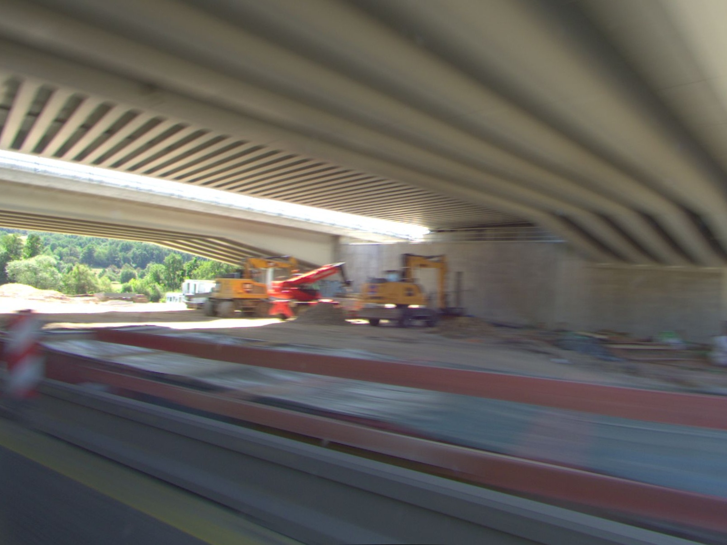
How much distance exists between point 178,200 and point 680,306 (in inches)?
1204

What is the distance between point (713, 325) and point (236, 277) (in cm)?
2807

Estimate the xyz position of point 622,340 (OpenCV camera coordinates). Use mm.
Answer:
(13039, 3283, 21619)

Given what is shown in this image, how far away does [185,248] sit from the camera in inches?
1601

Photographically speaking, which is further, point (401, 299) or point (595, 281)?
point (595, 281)

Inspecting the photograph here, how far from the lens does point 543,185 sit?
13.6 meters

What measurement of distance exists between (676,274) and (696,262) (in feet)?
3.66

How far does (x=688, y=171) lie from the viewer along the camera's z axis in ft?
42.7

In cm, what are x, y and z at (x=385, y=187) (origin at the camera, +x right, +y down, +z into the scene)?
(110, -405, 2216)

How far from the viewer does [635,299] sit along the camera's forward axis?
25160 mm

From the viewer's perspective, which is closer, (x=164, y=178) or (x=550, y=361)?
(x=550, y=361)

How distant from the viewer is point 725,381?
15.1 metres

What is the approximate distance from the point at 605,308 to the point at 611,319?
74 centimetres

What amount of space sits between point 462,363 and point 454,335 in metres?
6.87

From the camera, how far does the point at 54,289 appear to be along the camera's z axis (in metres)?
70.4

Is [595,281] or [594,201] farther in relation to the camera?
[595,281]

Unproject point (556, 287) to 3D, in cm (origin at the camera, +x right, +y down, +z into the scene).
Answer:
(1236, 94, 2779)

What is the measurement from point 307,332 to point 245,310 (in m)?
12.4

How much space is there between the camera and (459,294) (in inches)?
1248

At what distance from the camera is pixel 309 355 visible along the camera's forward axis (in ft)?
27.2

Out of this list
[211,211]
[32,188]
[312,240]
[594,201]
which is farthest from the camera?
[312,240]

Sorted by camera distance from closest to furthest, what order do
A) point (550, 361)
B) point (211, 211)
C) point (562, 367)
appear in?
point (562, 367), point (550, 361), point (211, 211)

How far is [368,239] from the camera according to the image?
39.8 m
